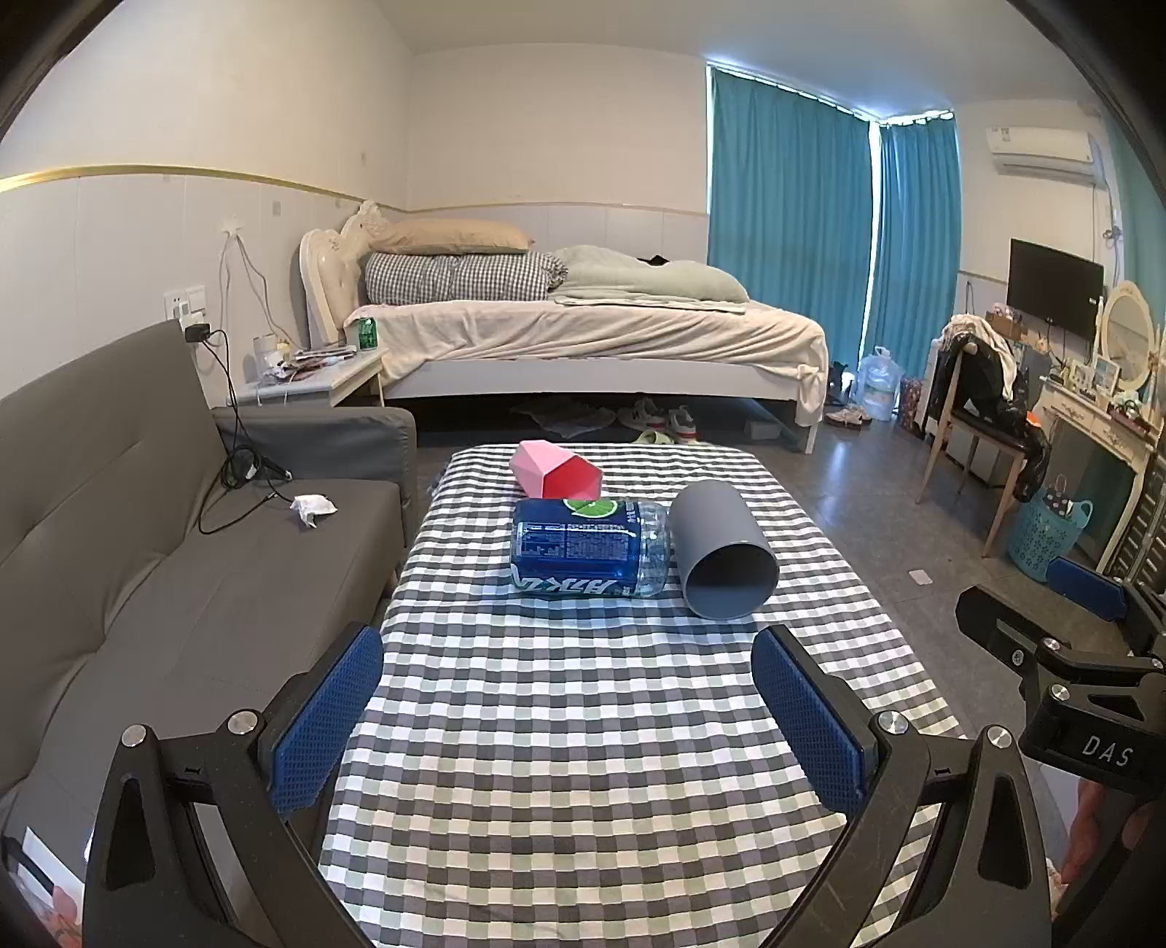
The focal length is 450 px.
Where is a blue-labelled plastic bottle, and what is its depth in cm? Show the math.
Pixel: (609, 545)
Endpoints: (511, 547), (669, 547)
Size in pixels = 669 - 511 = 158 px
Real size ≈ 10.9 cm
Distance = focal length × real size / size in pixels = 450 × 10.9 / 158 = 31.0 cm
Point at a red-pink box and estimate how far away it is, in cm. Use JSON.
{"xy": [552, 472], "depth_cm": 39.0}
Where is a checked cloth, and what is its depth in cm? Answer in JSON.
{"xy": [556, 771], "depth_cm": 20.8}
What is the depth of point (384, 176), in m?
2.028
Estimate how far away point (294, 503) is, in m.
0.755
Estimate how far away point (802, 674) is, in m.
0.084
